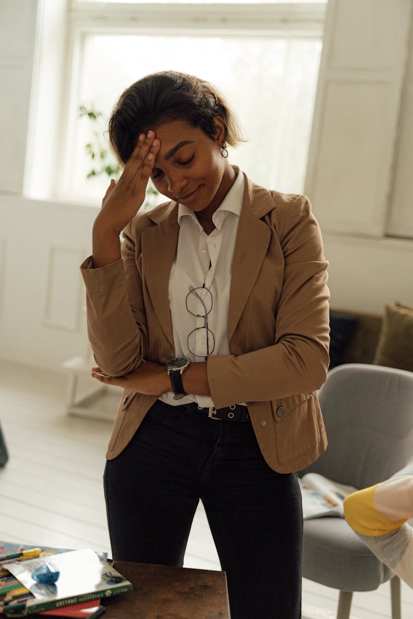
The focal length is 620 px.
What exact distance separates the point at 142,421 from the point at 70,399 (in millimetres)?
2687

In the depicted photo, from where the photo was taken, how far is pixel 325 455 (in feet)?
6.65

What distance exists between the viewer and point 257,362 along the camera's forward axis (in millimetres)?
1184

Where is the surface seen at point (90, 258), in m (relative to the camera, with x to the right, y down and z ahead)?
(-0.23, -0.10, 1.24)

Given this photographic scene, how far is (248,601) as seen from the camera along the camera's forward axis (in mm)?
1180

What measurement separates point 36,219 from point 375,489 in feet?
12.5

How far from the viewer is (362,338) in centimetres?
338

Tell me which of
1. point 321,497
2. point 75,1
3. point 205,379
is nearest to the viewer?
point 205,379

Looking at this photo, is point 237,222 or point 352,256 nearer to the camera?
point 237,222

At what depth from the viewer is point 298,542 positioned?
3.92ft

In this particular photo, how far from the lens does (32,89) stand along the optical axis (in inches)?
175

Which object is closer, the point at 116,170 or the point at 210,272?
the point at 210,272

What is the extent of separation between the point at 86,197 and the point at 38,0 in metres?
1.40

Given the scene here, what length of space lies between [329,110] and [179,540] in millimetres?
2973

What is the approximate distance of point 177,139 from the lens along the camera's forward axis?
1186mm

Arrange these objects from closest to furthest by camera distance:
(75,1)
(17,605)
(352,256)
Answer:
(17,605) → (352,256) → (75,1)

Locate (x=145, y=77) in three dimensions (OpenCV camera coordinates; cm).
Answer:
(-12, -44, 119)

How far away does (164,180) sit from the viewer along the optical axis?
4.06ft

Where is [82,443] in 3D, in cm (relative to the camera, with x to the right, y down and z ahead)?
(-68, 74, 342)

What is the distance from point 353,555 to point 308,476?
0.40 metres

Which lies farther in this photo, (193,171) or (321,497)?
(321,497)

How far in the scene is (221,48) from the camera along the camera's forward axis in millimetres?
4273

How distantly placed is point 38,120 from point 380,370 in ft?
11.6
